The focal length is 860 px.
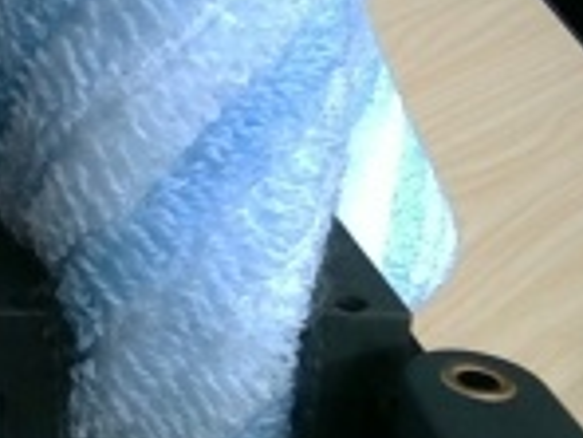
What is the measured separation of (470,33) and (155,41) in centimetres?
58.0

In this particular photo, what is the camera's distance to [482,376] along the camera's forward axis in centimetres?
8.1

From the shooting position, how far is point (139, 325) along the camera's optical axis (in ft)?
0.251

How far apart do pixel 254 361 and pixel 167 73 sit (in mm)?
27

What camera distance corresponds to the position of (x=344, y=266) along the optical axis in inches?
3.52

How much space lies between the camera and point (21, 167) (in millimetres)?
76

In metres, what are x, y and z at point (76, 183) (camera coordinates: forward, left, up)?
(0.075, 0.019, 0.003)

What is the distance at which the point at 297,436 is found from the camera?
0.082 metres

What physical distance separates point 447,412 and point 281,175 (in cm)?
2.4

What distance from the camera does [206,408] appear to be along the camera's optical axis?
7.8cm

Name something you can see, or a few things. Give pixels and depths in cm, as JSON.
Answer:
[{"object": "towel", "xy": [108, 53], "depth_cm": 7.4}]

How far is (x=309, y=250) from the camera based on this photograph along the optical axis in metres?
0.082

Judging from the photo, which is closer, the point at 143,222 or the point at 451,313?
the point at 143,222

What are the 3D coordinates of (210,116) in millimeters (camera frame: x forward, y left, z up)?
(76, 7, 9)

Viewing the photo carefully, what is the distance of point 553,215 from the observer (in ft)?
1.904
